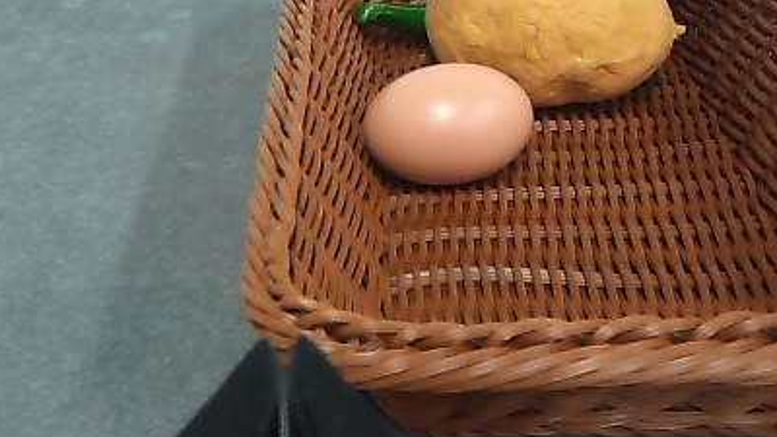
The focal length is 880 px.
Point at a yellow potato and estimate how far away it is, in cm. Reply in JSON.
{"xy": [562, 16], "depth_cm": 32.0}
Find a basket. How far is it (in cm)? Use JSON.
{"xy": [673, 268], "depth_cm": 27.8}
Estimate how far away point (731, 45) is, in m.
0.346
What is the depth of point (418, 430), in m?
0.239
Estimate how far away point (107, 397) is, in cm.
27.3
